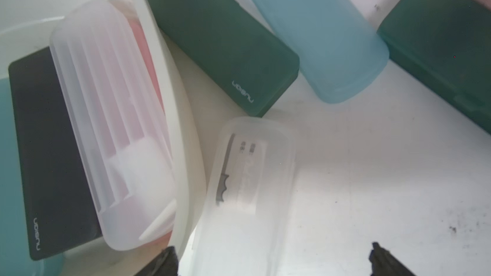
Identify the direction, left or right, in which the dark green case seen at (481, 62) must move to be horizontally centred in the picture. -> Left
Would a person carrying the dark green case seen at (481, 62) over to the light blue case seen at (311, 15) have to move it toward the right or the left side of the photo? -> Left
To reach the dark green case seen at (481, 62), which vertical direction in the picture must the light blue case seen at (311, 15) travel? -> Down
